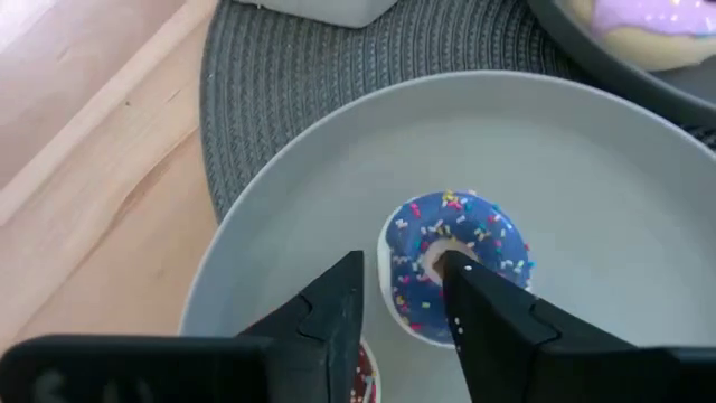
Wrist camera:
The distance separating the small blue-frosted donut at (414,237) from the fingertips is 1.1 cm.
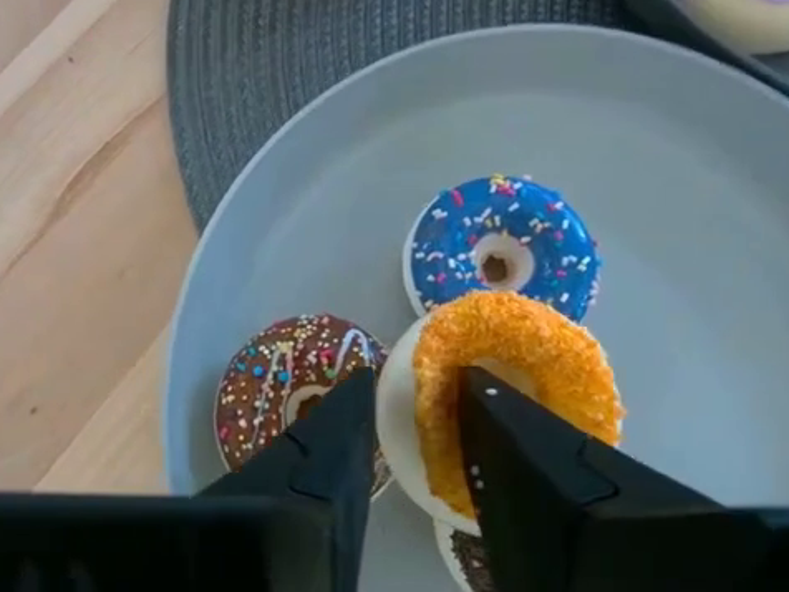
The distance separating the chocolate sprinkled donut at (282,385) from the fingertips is 2.9 cm.
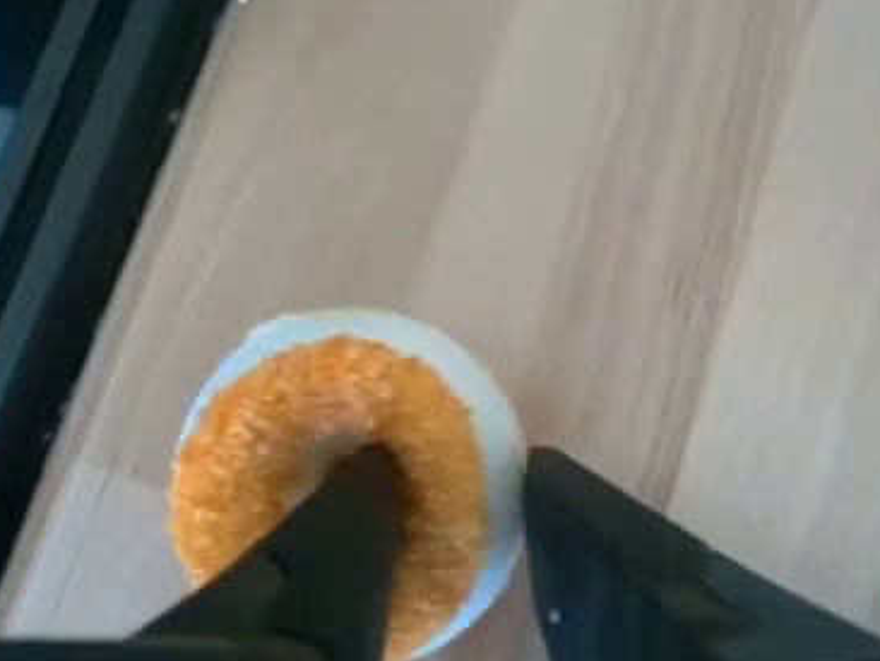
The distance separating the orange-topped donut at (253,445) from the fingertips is 3.1 cm.
